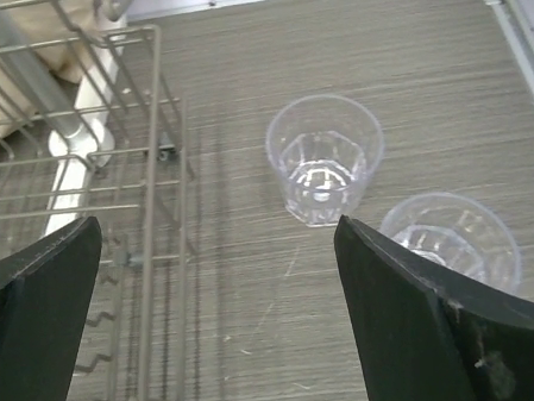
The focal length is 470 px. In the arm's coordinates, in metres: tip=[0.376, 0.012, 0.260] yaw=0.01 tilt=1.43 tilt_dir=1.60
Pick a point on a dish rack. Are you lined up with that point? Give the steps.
Dish rack: pixel (56, 171)
Going straight down, the gripper lands at: (269, 363)
Offset right in the picture: about -0.203 m
Offset up in the picture: about 0.183 m
Picture right, in the arm's axes = (cos(yaw), sin(yaw)) = (cos(0.01), sin(0.01)) = (1.000, 0.010)
Picture up, in the arm's axes = (-sin(yaw), cos(yaw)) = (-0.010, 1.000)
Move = offset right * picture right + offset up * picture up = -0.203 * (1.000, 0.010) + 0.183 * (-0.010, 1.000) = (-0.205, 0.181) m
Goal = tip + move = (0.376, 0.012) + (-0.205, 0.181) = (0.171, 0.193) m
Distance to move = sqrt((-0.205)^2 + 0.181^2) = 0.273 m
Lined up (within 0.02 m)? 0.273 >= 0.02, so no
